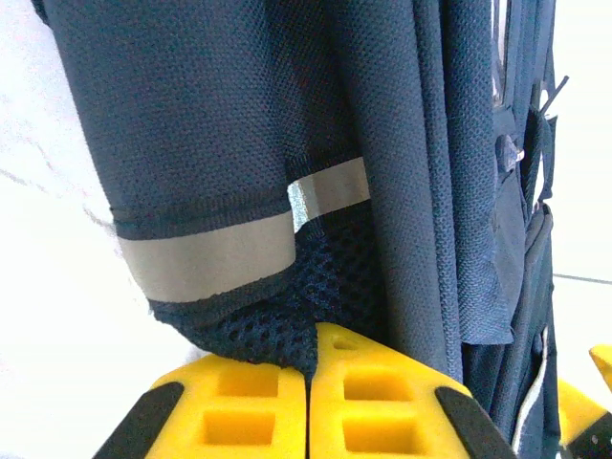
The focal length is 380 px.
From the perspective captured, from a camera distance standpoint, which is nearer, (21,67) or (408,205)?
(408,205)

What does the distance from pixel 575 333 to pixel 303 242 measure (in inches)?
30.78

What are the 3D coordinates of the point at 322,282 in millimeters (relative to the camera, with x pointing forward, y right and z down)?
(80, 4, 12)

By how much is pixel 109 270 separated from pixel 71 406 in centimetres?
4.0

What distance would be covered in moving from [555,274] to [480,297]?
752mm

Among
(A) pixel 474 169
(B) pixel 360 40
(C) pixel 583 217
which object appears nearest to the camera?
(B) pixel 360 40

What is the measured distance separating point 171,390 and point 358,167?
52 millimetres

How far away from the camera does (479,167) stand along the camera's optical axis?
79 millimetres

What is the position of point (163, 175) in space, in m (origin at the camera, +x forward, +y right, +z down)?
(0.055, -0.021, -0.008)

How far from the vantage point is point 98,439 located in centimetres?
11.3

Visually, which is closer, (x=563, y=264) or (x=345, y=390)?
(x=345, y=390)

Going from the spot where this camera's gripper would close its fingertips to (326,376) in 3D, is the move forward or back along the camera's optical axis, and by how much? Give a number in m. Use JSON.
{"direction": "back", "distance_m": 0.029}

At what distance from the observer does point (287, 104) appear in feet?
0.22

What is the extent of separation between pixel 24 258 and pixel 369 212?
0.285ft

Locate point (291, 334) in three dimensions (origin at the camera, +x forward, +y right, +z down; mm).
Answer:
(67, -2, 19)

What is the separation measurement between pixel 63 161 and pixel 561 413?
43.0 centimetres

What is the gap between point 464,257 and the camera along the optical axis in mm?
87

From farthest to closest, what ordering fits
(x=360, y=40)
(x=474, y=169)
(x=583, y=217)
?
(x=583, y=217) → (x=474, y=169) → (x=360, y=40)

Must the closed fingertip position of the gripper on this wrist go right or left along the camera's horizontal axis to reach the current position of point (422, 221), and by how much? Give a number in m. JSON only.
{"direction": "right", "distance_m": 0.020}

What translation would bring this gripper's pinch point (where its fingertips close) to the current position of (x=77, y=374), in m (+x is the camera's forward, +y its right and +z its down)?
(0.011, -0.066, 0.012)

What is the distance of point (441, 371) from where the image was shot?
7.9 cm

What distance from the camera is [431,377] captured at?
0.216ft

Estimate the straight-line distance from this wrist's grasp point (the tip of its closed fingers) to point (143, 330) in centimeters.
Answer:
5.9

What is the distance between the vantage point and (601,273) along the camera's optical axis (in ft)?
2.17

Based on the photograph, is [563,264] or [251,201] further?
[563,264]

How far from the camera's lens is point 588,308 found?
671mm

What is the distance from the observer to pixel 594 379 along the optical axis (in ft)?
2.03
